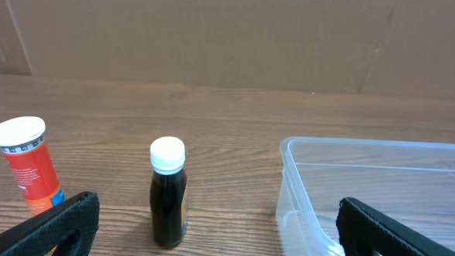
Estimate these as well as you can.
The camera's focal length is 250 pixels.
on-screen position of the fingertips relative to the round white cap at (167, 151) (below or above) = below
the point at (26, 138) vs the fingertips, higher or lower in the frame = higher
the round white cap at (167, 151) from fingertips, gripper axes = left: 4.1 cm, down: 4.5 cm and forward: 10.5 cm
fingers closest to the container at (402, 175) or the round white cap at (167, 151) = the round white cap
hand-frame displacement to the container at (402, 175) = right: 20.9 cm, down: 10.9 cm and forward: 15.3 cm
